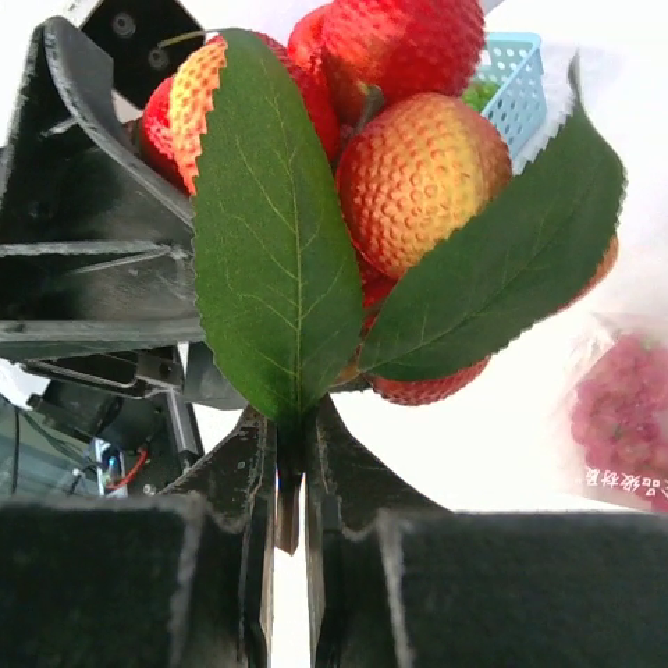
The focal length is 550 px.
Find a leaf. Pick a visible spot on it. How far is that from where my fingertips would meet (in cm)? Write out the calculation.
Where the fingertips would meet: at (292, 395), depth ≈ 14.9 cm
Leaf: at (277, 277), depth ≈ 10.5 cm
Ahead = object depth - fingertip depth = 10.5 - 14.9 = -4.4 cm
Right of the fingertips ≈ -0.2 cm
Down from the fingertips ≈ -2.8 cm
Total distance = √(ahead² + right² + down²) = √((-4.4)² + (-0.2)² + (-2.8)²) = 5.2 cm
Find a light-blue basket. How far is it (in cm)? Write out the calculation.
Location: (510, 59)
Opposite edges: (505, 34), (516, 157)
Span in the image = √((516 - 505)² + (157 - 34)²) = 123 px
Real span ≈ 11.6 cm
Distance = focal length · real span / span in the image = 550 · 11.6 / 123 = 51.9 cm
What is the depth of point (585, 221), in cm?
11.0
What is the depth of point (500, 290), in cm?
11.3
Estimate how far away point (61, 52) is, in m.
0.15
